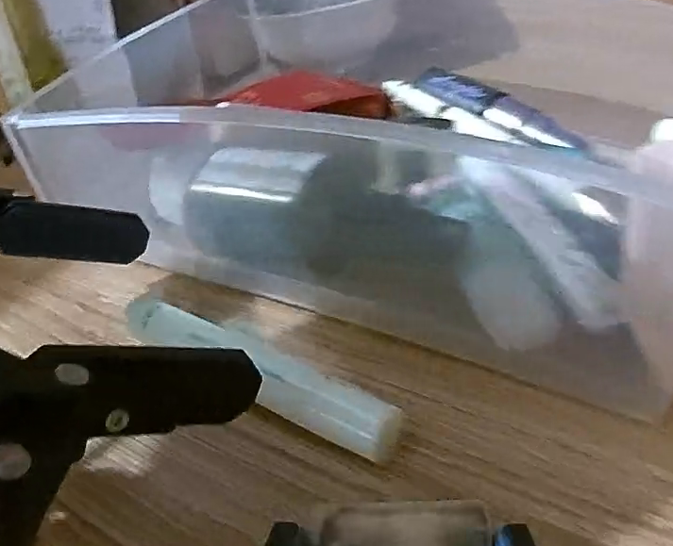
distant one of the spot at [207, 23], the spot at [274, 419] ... the spot at [207, 23]
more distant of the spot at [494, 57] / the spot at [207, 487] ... the spot at [494, 57]
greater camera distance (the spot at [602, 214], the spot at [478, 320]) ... the spot at [478, 320]
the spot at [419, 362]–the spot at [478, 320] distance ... 2.7 cm
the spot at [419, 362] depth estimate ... 17.2 cm
